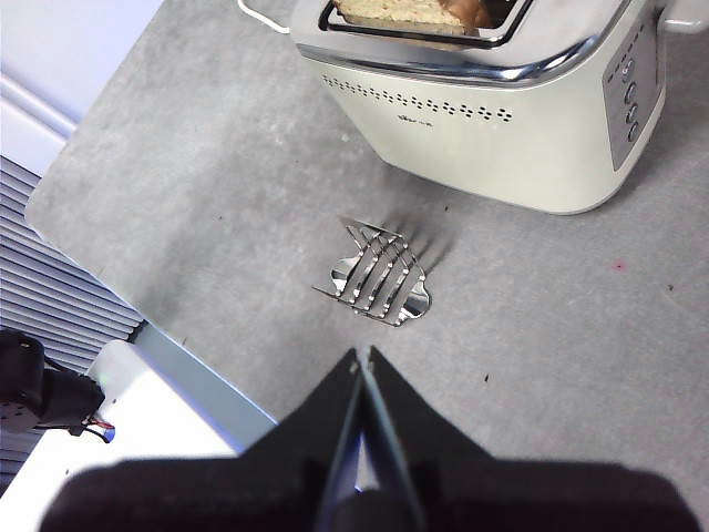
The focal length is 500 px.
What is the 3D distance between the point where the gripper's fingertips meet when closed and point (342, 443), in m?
0.036

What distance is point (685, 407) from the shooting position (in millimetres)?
335

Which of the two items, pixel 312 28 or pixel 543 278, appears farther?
pixel 543 278

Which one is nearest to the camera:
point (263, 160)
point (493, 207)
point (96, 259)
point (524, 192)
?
point (524, 192)

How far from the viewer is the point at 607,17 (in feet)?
0.882

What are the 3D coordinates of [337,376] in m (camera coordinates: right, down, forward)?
(-0.006, 0.025, 0.110)

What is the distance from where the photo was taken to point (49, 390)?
0.542m

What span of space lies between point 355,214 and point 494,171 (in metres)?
0.186

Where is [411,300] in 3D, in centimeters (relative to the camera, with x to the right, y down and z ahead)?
(4.5, 3.4, 46.2)

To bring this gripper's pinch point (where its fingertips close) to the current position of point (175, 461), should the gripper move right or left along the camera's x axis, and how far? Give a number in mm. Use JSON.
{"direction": "left", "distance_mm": 23}

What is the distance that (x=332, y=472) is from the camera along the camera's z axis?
79 millimetres

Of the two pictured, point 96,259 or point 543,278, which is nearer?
point 543,278

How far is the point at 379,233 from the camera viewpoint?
49.2cm

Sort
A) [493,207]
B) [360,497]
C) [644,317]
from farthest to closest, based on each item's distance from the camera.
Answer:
[493,207]
[644,317]
[360,497]

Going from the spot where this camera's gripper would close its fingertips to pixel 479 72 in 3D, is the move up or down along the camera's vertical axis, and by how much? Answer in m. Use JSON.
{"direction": "up", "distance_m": 0.142}

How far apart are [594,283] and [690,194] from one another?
0.323 feet

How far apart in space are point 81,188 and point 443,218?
25.72 inches

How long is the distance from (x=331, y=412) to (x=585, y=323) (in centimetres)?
34.1

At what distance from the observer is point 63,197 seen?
2.789ft

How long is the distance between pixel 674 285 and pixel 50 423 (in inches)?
24.26

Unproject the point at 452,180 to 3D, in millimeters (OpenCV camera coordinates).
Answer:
(81, -76, 451)

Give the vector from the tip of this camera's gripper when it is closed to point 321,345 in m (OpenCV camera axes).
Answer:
(-0.042, 0.050, 0.369)

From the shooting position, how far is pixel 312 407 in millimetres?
96

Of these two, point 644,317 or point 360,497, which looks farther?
point 644,317

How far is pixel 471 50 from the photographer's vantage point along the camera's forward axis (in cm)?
29.9

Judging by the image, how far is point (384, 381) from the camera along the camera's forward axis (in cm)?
10.7

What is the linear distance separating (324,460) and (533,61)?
0.869ft
